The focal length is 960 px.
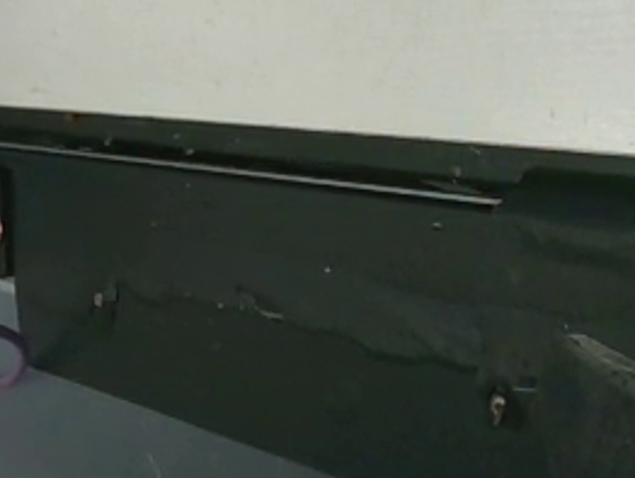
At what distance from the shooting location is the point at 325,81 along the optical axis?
1.325 feet

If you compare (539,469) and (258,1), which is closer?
(539,469)

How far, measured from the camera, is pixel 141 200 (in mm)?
494

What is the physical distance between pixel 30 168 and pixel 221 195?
155mm

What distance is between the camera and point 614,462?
119mm

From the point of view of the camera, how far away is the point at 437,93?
372 mm

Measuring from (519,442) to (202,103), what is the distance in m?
0.210

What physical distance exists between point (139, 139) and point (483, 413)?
0.750ft

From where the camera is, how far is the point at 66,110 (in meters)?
0.526

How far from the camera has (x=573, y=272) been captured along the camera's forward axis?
0.350 meters

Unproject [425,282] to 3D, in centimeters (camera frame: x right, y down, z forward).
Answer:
(4.3, 1.8, 39.2)

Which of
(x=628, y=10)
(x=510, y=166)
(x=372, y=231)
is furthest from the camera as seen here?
(x=372, y=231)

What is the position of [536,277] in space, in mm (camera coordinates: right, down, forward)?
(81, 14, 360)

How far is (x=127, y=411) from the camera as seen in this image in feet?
1.769

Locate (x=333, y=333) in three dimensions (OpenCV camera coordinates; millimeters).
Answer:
(7, 42, 429)

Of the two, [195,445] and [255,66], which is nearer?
[255,66]

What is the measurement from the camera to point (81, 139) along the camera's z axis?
0.528 meters

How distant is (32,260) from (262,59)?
0.225m

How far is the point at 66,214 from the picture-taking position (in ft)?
1.759

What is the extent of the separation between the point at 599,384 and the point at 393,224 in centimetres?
27.3

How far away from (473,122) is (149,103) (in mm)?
185

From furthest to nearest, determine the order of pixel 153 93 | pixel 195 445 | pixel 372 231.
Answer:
pixel 195 445 → pixel 153 93 → pixel 372 231

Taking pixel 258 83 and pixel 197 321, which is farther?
pixel 197 321
